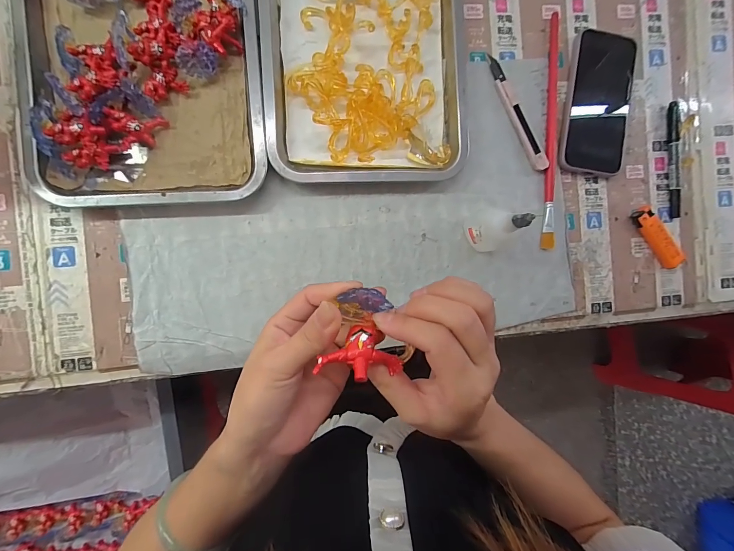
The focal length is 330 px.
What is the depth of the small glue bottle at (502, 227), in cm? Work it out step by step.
Edge pixels: (474, 249), (535, 214)
Actual size across the line of sight ≈ 7.0 cm
Size in pixels = √((535 - 474)² + (249 - 214)²) = 70 px
Distance from the camera = focal length × actual size / size in pixels = 330 × 7.0 / 70 = 33.0 cm
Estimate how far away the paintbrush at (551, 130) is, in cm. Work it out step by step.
Edge pixels: (555, 11), (546, 249)
Actual size across the line of sight ≈ 27.5 cm
Size in pixels = √((555 - 546)² + (249 - 11)²) = 238 px
Distance from the camera = focal length × actual size / size in pixels = 330 × 27.5 / 238 = 38.1 cm
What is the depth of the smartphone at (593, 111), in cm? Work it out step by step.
Edge pixels: (607, 32), (588, 173)
Actual size across the line of sight ≈ 16.7 cm
Size in pixels = √((607 - 588)² + (173 - 32)²) = 142 px
Distance from the camera = focal length × actual size / size in pixels = 330 × 16.7 / 142 = 38.8 cm
